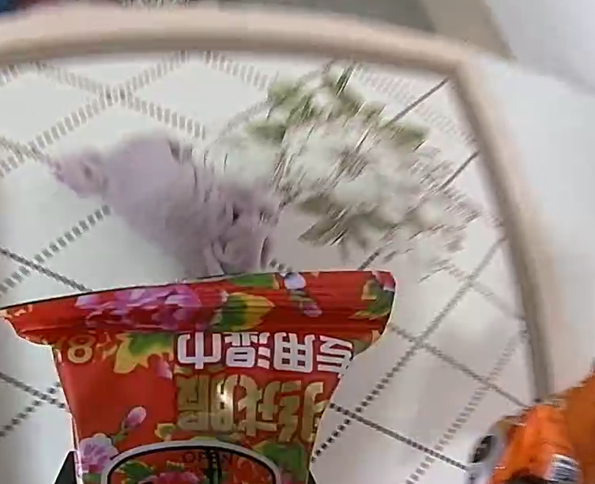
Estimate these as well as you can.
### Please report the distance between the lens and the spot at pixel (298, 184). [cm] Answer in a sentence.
In this image, the depth of the spot at pixel (298, 184) is roughly 27.4 centimetres.

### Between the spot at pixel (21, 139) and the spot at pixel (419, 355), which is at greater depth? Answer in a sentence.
Of the spot at pixel (21, 139) and the spot at pixel (419, 355), the one with the larger depth is the spot at pixel (419, 355).

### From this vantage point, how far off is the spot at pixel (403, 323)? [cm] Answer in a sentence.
From the lens, the spot at pixel (403, 323) is about 27.1 centimetres away.

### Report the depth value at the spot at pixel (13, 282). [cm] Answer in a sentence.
The range from the camera to the spot at pixel (13, 282) is 20.0 centimetres.

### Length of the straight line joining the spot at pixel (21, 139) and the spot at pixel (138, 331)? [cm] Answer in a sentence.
The vector from the spot at pixel (21, 139) to the spot at pixel (138, 331) has a length of 19.8 centimetres.

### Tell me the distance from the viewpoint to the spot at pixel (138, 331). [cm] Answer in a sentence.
The distance from the camera to the spot at pixel (138, 331) is 8.2 centimetres.

